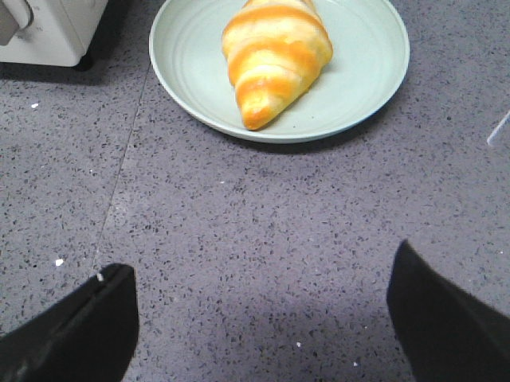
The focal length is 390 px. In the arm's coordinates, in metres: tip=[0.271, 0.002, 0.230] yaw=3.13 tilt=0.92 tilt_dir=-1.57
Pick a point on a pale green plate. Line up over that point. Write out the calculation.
Pale green plate: at (362, 76)
Spot straight below the gripper: (265, 354)
Error right in the picture ≈ 0.082 m
Error up in the picture ≈ 0.198 m
Picture right, in the arm's axes = (cos(yaw), sin(yaw)) = (cos(3.13), sin(3.13)) = (-1.000, 0.012)
Picture up, in the arm's axes = (-sin(yaw), cos(yaw)) = (-0.012, -1.000)
Move = error right × picture right + error up × picture up = 0.082 × (-1.000, 0.012) + 0.198 × (-0.012, -1.000) = (-0.084, -0.197) m
New position = tip + move = (0.271, 0.002) + (-0.084, -0.197) = (0.187, -0.195) m
Length of the move = √((-0.084)² + (-0.197)²) = 0.214 m
Lined up already (within 0.02 m)? 0.214 ≥ 0.02, so no
